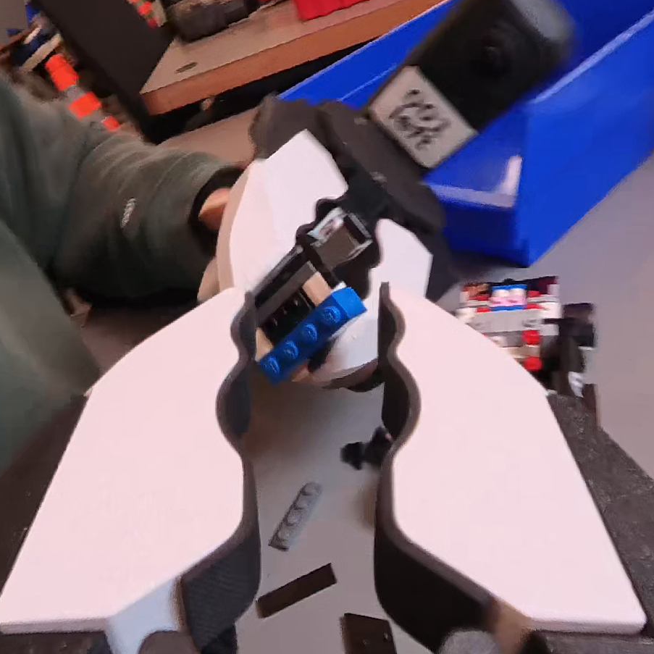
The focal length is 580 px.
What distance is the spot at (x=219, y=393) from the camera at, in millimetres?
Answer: 94 mm.
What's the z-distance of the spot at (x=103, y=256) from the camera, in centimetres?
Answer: 39 cm.
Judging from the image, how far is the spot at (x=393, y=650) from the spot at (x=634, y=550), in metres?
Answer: 0.16 m.
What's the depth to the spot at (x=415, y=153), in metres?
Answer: 0.27 m.
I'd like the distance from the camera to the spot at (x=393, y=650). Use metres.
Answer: 0.21 m.
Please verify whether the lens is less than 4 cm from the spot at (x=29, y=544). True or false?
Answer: False.
